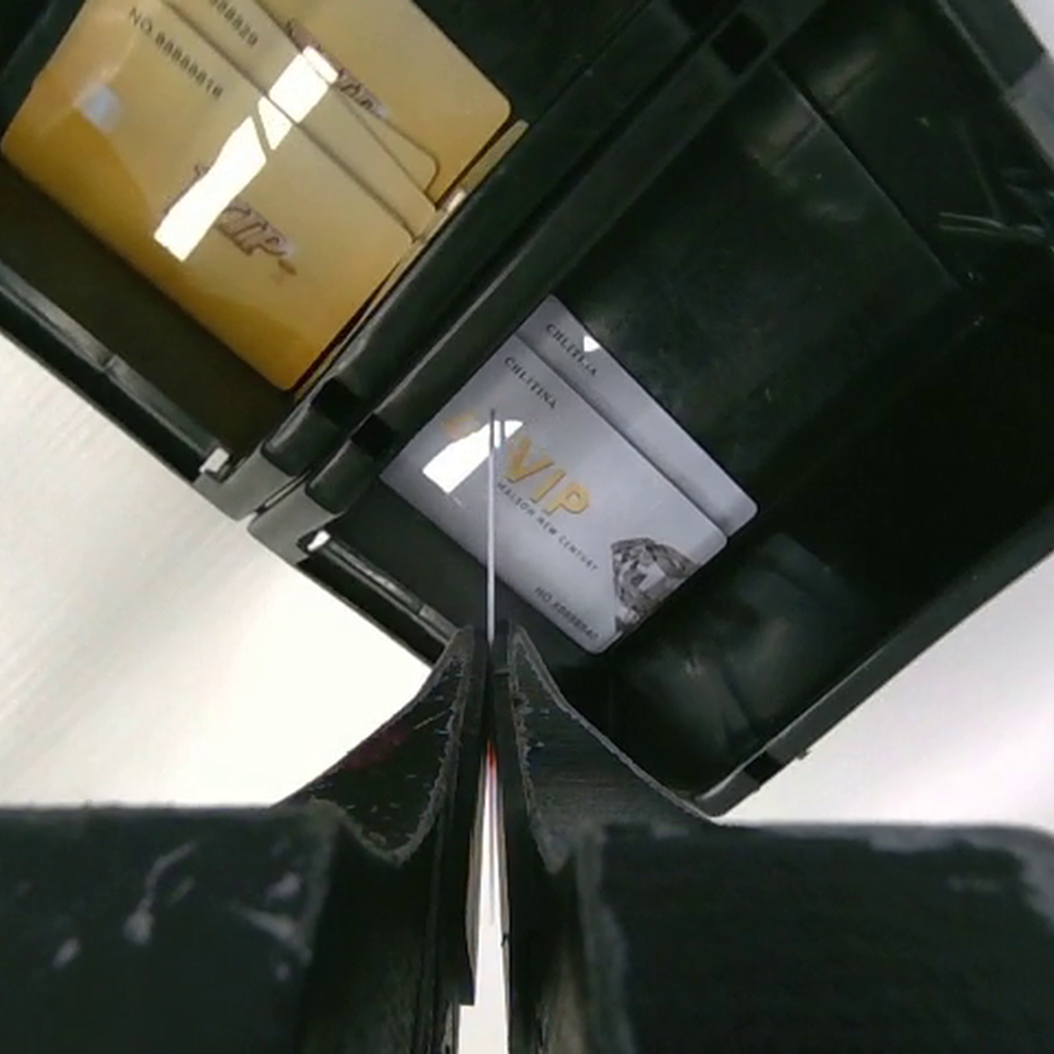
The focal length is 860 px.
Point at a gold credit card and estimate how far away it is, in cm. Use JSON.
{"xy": [141, 130], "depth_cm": 20.2}
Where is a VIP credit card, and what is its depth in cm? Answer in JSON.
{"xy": [598, 536], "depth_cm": 24.2}
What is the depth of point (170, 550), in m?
0.250
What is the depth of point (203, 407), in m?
0.198
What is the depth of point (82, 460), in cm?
23.9
